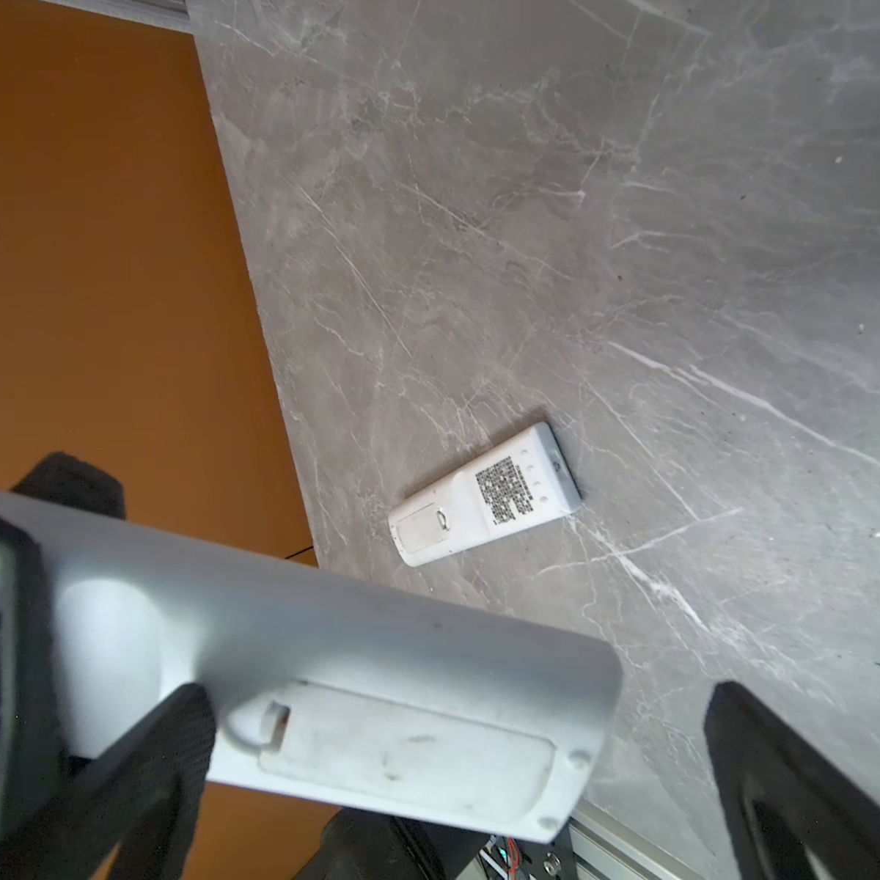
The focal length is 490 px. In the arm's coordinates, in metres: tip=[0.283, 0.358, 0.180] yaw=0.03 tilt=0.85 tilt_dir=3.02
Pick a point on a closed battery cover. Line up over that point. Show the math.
Closed battery cover: at (404, 754)
Going straight down, the gripper lands at: (507, 672)
Offset right in the picture ≈ -0.010 m
Offset up in the picture ≈ -0.016 m
Picture right, in the arm's axes = (cos(yaw), sin(yaw)) = (cos(0.03), sin(0.03)) = (1.000, 0.030)
Picture up, in the arm's axes = (-sin(yaw), cos(yaw)) = (-0.030, 1.000)
Move = offset right · picture right + offset up · picture up = -0.010 · (1.000, 0.030) + (-0.016) · (-0.030, 1.000) = (-0.010, -0.016) m
New position = tip + move = (0.283, 0.358) + (-0.010, -0.016) = (0.273, 0.342) m
Length of the move = √((-0.010)² + (-0.016)²) = 0.019 m
Lined up before moving (within 0.02 m)? 0.019 < 0.02, so yes
